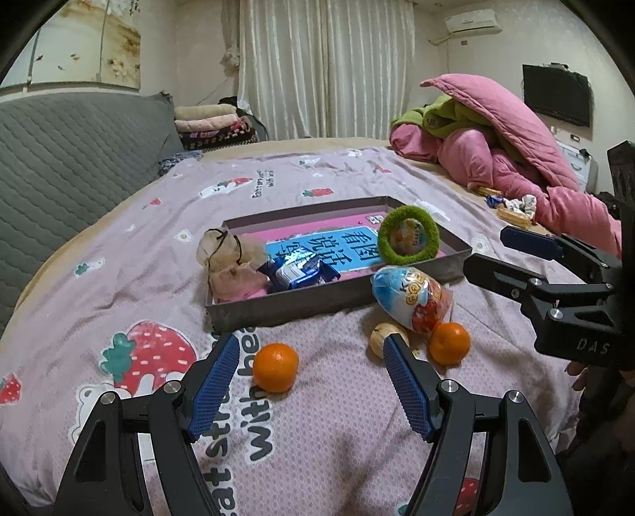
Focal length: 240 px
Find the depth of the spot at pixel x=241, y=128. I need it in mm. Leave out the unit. 1649
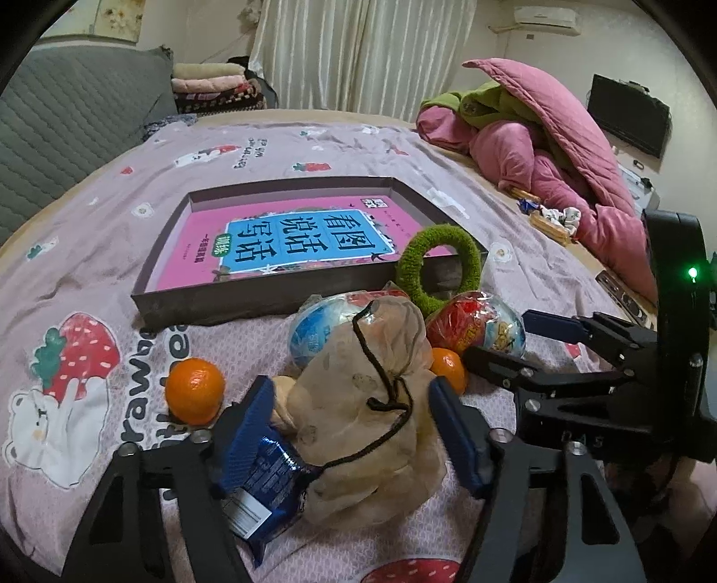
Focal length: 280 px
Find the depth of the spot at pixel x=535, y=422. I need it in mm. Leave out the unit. 89
